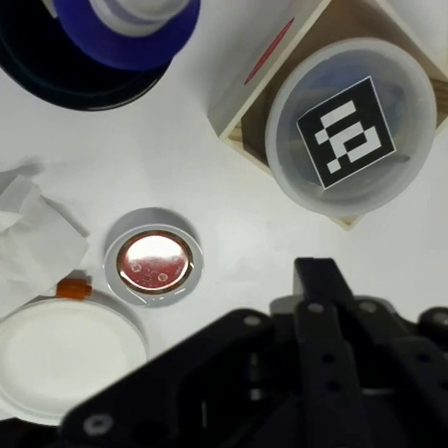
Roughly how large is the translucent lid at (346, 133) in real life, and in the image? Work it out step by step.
Actual size ≈ 11.8 cm
Opposite edges: (303, 206), (398, 48)
Size in pixels = sqrt((398 - 303)^2 + (206 - 48)^2) = 184 px
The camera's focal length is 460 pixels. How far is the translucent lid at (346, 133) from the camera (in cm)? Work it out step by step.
Distance from the camera = focal length * actual size / size in pixels = 460 * 11.8 / 184 = 29.5 cm
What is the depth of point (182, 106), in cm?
35.6
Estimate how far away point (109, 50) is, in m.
0.17
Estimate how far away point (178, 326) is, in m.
0.46
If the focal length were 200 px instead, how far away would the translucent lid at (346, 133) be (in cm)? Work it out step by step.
Distance from the camera = focal length * actual size / size in pixels = 200 * 11.8 / 184 = 12.8 cm
